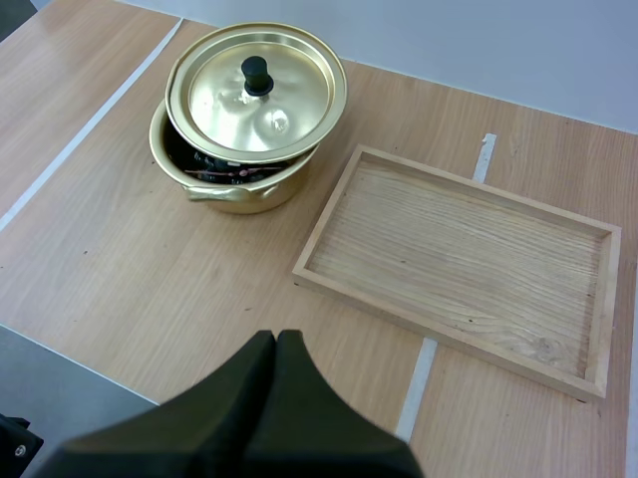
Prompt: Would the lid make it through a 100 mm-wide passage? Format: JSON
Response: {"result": false}

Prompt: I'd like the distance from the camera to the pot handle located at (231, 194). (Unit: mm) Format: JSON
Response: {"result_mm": 305}

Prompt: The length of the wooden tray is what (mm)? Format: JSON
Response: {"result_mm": 261}

